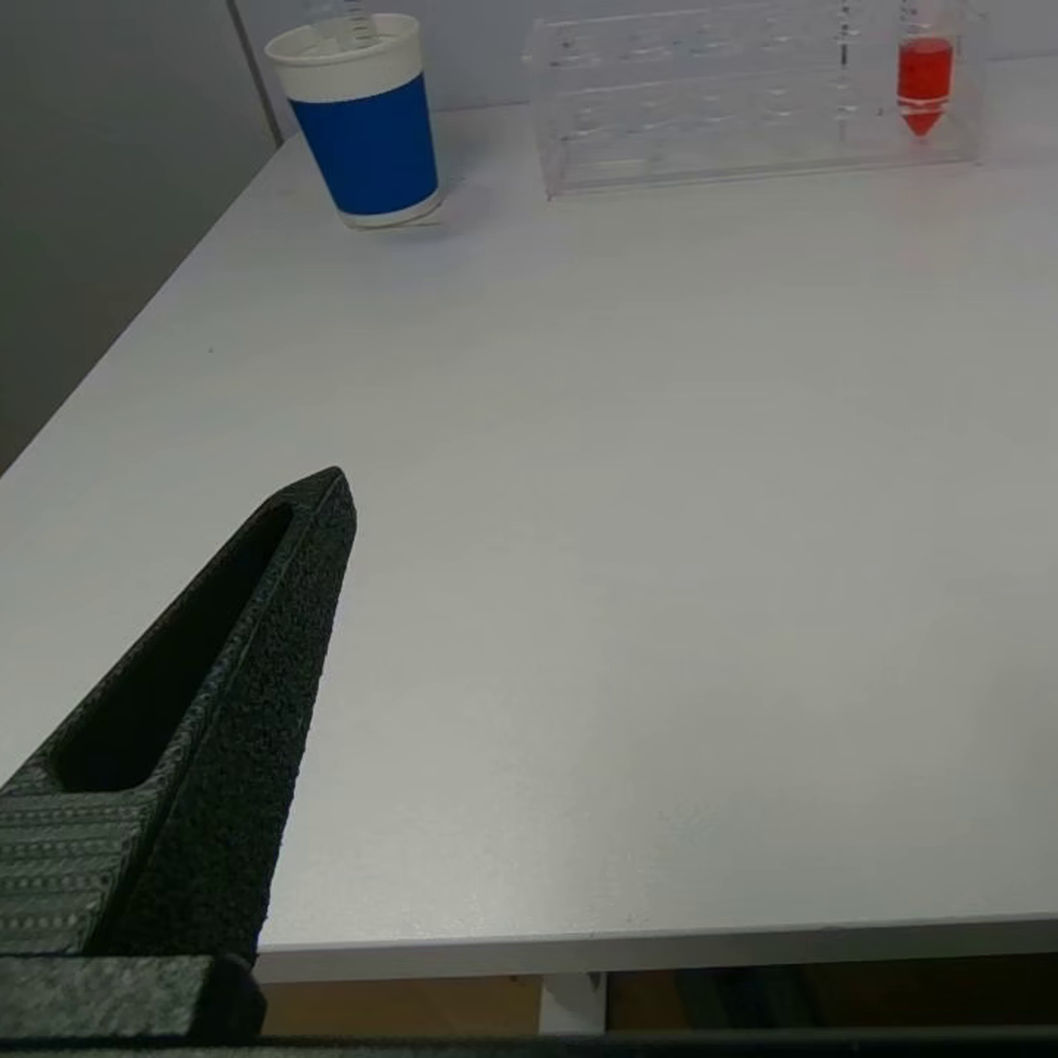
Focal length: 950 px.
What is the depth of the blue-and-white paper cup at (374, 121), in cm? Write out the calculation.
Actual span ~ 6.4 cm
Opposite edges: (304, 132), (429, 113)
Apparent span = sqrt((429 - 304)**2 + (132 - 113)**2) = 126 px
Distance = focal length * actual span / apparent span = 950 * 6.4 / 126 = 48.3 cm
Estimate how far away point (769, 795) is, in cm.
23.7
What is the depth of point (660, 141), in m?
0.54
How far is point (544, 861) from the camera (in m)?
0.23
